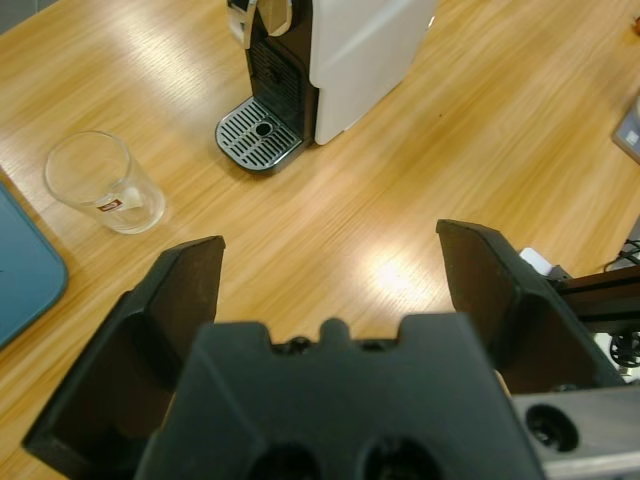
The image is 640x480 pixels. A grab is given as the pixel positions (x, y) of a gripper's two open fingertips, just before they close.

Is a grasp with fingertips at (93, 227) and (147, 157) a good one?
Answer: Yes

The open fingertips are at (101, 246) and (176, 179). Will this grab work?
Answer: No

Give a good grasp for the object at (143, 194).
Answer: [[62, 212], [137, 147]]

